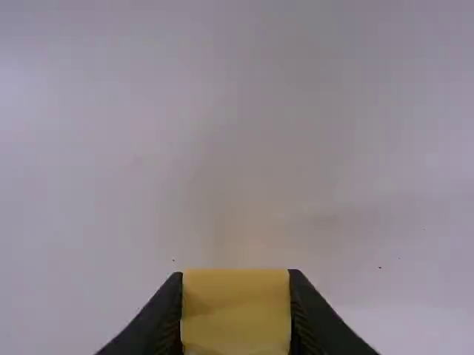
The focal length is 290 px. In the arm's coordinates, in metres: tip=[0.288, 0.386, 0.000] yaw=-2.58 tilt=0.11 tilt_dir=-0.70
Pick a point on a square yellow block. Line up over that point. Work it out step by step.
Square yellow block: pixel (235, 310)
Where the gripper would land: (240, 287)
Gap right in the image ≈ 0.000 m
Gap up in the image ≈ 0.001 m
Image right, in the arm's axes = (cos(yaw), sin(yaw)) = (cos(-2.58), sin(-2.58)) = (-0.846, -0.533)
Image up, in the arm's axes = (-sin(yaw), cos(yaw)) = (0.533, -0.846)
Move = gap right × image right + gap up × image up = 0.000 × (-0.846, -0.533) + 0.001 × (0.533, -0.846) = (0.001, -0.001) m
Goal = tip + move = (0.288, 0.386) + (0.001, -0.001) = (0.289, 0.385) m
Length of the move = √(0.001² + (-0.001)²) = 0.001 m
Lined up already (within 0.02 m)? 0.001 < 0.02, so yes
